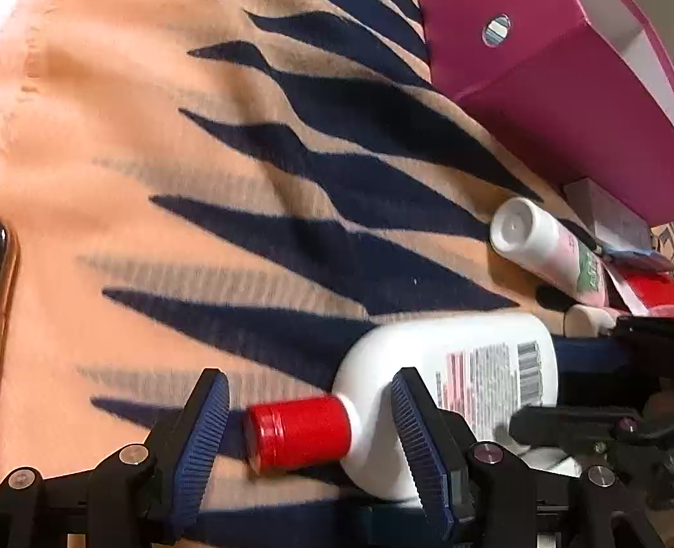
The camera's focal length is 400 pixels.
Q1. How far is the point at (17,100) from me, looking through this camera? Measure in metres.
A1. Depth: 0.110 m.

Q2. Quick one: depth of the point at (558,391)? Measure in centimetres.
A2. About 18.3 cm.

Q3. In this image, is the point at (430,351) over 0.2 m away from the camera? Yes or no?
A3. no

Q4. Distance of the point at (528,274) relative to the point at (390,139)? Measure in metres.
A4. They're about 0.115 m apart.

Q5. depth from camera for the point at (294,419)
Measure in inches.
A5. The depth is 4.8 in.

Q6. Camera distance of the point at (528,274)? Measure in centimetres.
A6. It's about 22.0 cm away.

